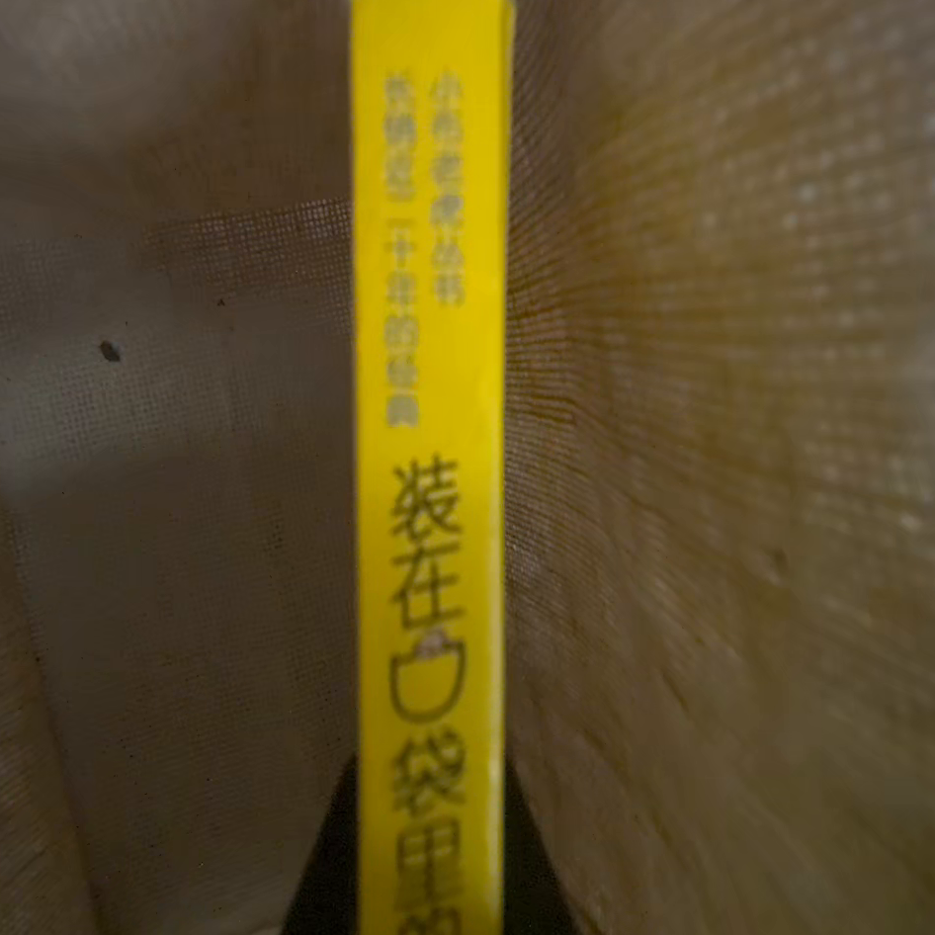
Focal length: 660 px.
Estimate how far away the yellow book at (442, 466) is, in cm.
5.5
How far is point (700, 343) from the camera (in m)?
0.069
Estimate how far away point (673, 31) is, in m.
0.063
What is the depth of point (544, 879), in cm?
6.3
